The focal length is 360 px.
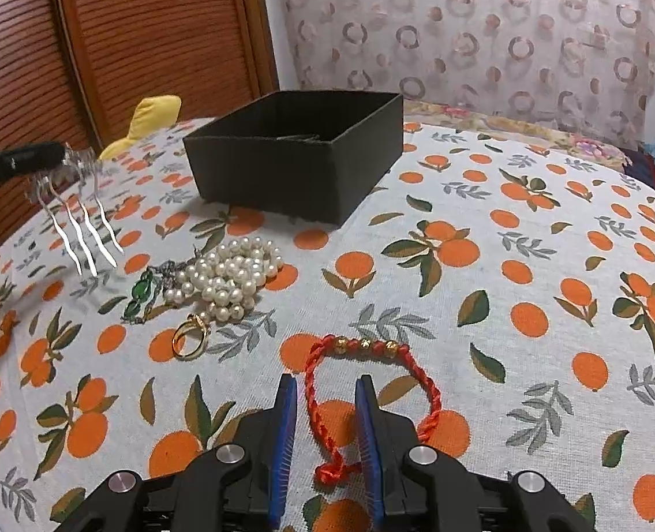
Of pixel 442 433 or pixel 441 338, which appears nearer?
pixel 442 433

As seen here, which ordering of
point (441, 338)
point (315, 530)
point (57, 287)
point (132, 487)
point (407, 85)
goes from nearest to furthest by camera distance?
point (132, 487) → point (315, 530) → point (441, 338) → point (57, 287) → point (407, 85)

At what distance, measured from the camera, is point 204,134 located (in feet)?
0.848

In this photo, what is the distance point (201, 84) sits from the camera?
106.0 cm

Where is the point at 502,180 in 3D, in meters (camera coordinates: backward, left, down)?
(-0.259, -0.141, -0.072)

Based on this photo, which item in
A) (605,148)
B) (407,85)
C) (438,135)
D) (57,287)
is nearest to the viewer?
(57,287)

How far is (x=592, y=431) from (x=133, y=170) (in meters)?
0.481

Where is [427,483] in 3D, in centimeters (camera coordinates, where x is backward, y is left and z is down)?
(-6.6, -2.3, 4.8)

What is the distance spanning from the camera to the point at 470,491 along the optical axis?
0.060 meters

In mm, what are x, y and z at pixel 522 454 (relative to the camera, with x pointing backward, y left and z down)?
(-106, -74, 69)

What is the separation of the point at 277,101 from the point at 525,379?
0.312 m

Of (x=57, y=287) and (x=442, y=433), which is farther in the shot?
(x=57, y=287)

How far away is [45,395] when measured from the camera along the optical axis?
0.145 meters

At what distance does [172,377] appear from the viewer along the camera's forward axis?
0.494ft

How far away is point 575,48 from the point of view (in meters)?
1.287

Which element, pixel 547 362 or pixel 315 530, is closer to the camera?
pixel 315 530

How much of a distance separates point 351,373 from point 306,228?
11.2 cm

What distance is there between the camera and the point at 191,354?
0.157 metres

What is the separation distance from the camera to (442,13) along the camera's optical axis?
1543 mm

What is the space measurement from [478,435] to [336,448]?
0.055m

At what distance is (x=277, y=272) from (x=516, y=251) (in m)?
0.142

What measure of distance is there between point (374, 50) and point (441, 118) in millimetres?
1009

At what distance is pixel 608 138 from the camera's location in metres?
1.457
